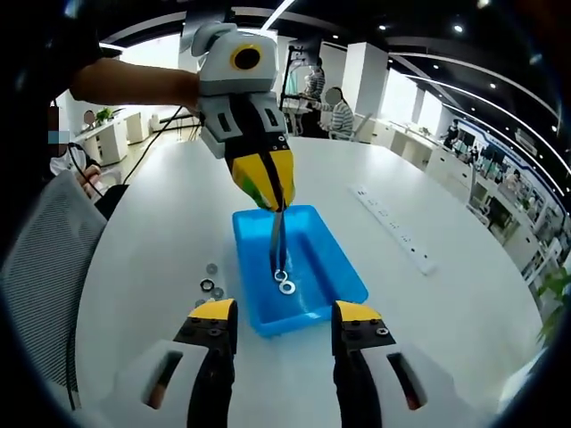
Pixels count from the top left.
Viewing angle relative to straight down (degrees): 52°
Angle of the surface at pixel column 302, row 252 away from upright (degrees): 85°
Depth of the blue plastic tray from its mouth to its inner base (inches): 2 inches
